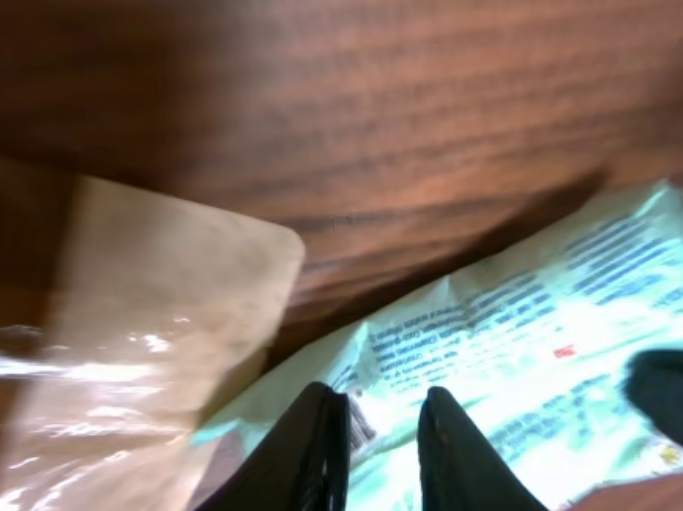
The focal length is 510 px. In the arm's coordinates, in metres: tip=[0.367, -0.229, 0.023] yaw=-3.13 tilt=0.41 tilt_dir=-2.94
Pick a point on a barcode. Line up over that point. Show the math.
Barcode: pixel (360, 431)
Where the gripper would land: (331, 341)
Gap right in the image: about 0.003 m
Gap up in the image: about -0.019 m
Image right, in the arm's axes = (cos(yaw), sin(yaw)) = (cos(-3.13), sin(-3.13)) = (-1.000, -0.012)
Image up, in the arm's axes = (-sin(yaw), cos(yaw)) = (0.012, -1.000)
Move = gap right * image right + gap up * image up = 0.003 * (-1.000, -0.012) + (-0.019) * (0.012, -1.000) = (-0.003, 0.019) m
Target = tip + move = (0.367, -0.229) + (-0.003, 0.019) = (0.364, -0.210) m
Distance to move = sqrt((-0.003)^2 + 0.019^2) = 0.019 m
Lined up already (within 0.02 m)? 0.019 < 0.02, so yes
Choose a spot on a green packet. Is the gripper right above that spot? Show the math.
Green packet: pixel (521, 331)
Where the gripper would land: (331, 341)
Gap right in the image: about 0.039 m
Gap up in the image: about 0.003 m
Image right, in the arm's axes = (cos(yaw), sin(yaw)) = (cos(-3.13), sin(-3.13)) = (-1.000, -0.012)
Image up, in the arm's axes = (-sin(yaw), cos(yaw)) = (0.012, -1.000)
Move = gap right * image right + gap up * image up = 0.039 * (-1.000, -0.012) + 0.003 * (0.012, -1.000) = (-0.039, -0.003) m
Target = tip + move = (0.367, -0.229) + (-0.039, -0.003) = (0.328, -0.232) m
Distance to move = sqrt((-0.039)^2 + (-0.003)^2) = 0.039 m
Lined up (within 0.02 m)? 0.039 >= 0.02, so no
